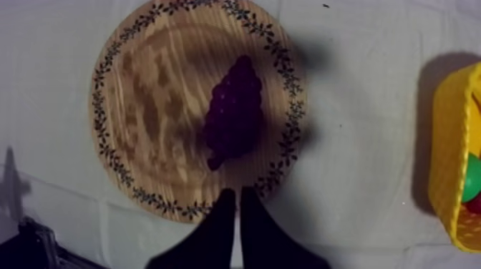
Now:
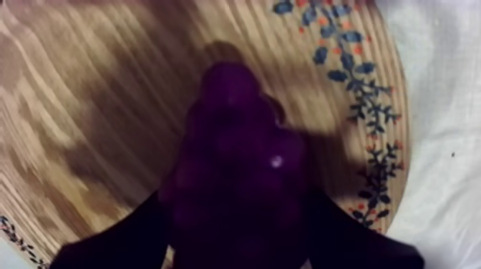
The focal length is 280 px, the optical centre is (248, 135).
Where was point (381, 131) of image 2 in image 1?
[295, 95]
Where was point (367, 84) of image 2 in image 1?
[290, 76]
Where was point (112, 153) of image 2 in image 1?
[191, 86]
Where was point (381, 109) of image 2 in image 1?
[295, 86]
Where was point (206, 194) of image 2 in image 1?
[228, 84]
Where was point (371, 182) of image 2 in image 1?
[290, 118]
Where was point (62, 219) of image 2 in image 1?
[144, 117]
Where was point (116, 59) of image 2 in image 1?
[209, 51]
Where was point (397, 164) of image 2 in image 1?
[302, 112]
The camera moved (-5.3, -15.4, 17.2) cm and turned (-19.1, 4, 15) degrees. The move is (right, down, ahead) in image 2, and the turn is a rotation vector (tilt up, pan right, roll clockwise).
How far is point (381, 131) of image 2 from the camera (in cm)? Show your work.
Match in image 1: (295, 95)
Lens distortion: too large to triangulate
Estimated depth ≈ 11.2 cm
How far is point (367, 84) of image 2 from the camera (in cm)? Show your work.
Match in image 1: (290, 76)
Lens distortion: too large to triangulate
Estimated depth ≈ 10.3 cm
